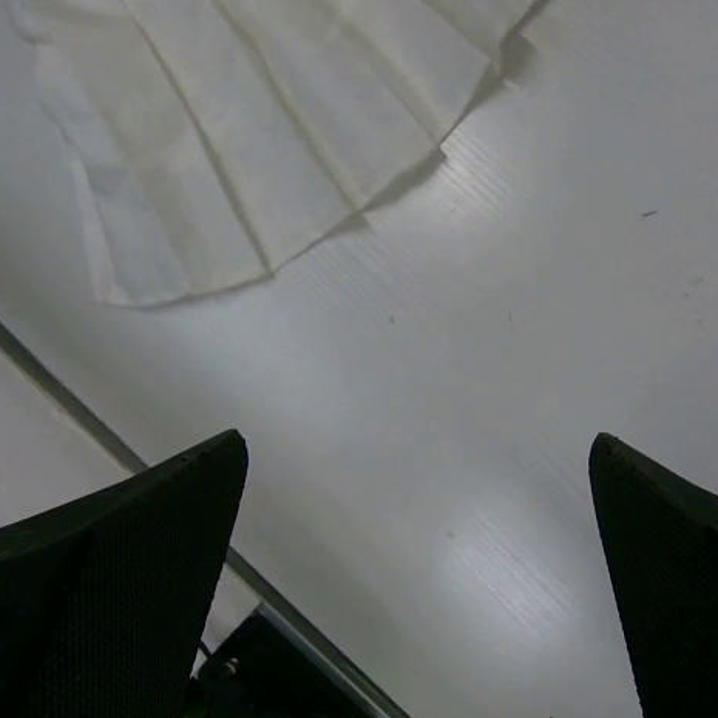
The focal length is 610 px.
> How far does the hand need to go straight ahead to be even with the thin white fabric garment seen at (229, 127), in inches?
Still 10.6 inches.
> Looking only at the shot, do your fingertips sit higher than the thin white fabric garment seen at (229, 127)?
No.
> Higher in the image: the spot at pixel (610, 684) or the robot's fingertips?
In the image, the robot's fingertips appear higher than the spot at pixel (610, 684).
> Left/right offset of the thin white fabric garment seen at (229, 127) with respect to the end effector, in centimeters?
12.6 centimeters to the left, approximately.
